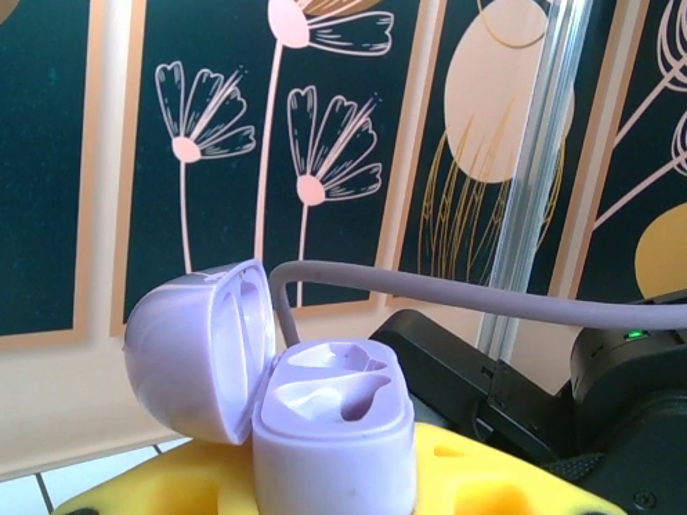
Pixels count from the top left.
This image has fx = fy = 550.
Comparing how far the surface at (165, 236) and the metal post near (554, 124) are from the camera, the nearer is the surface at (165, 236).
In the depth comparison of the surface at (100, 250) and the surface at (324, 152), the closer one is the surface at (100, 250).
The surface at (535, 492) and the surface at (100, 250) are 46.7cm apart.
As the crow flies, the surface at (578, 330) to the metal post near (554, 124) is 29.7cm.
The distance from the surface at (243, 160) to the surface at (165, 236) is 10.6cm.
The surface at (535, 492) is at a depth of 6.8cm.
